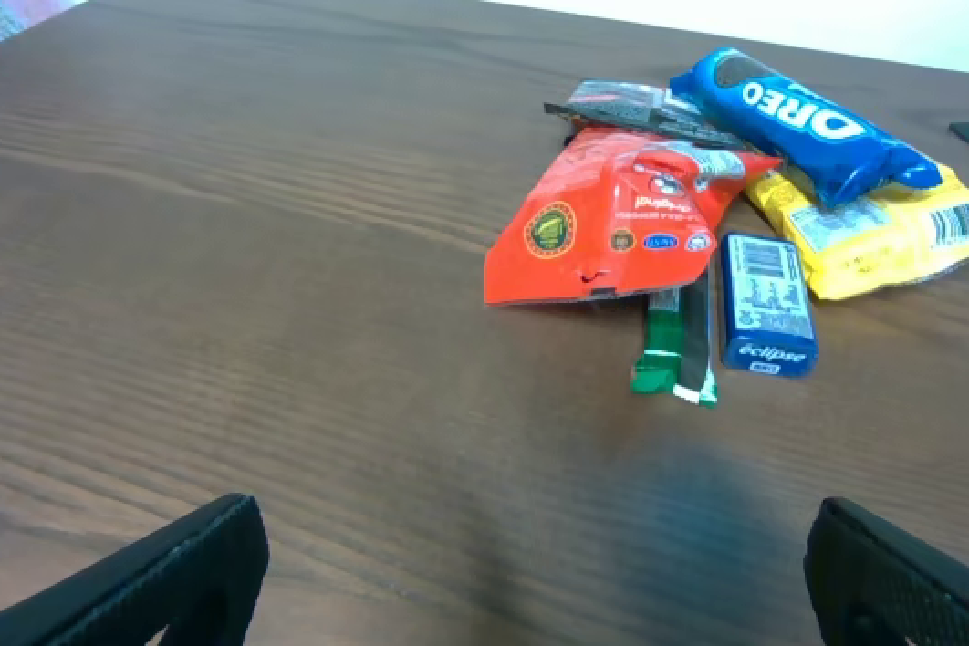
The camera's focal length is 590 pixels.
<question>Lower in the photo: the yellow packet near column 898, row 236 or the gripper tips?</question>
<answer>the gripper tips</answer>
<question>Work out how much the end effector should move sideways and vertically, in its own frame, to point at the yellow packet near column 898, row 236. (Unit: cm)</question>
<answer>right by 18.5 centimetres; down by 2.1 centimetres</answer>
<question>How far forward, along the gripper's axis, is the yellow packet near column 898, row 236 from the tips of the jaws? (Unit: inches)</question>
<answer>8.5 inches</answer>
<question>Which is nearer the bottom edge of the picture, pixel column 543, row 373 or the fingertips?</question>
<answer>the fingertips</answer>
